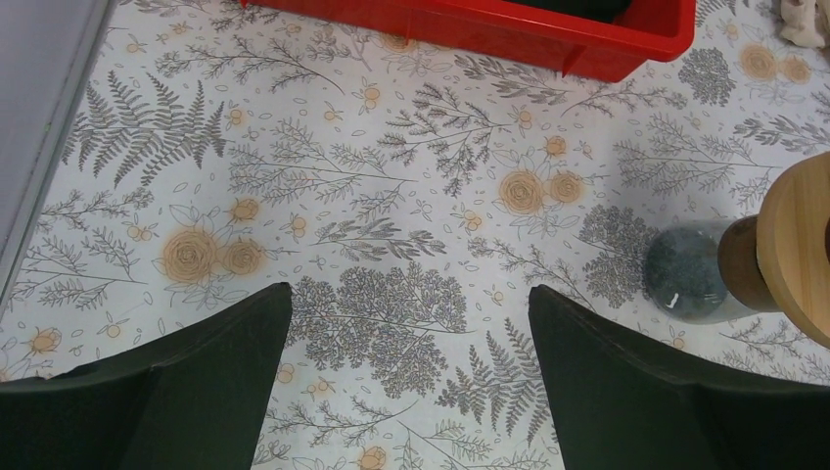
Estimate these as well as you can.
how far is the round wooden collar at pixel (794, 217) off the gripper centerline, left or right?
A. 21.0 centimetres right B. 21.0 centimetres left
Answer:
A
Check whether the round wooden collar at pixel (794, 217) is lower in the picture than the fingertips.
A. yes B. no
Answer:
B
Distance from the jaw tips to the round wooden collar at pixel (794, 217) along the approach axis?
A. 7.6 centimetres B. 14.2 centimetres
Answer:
A
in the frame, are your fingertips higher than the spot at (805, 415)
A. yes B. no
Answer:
A
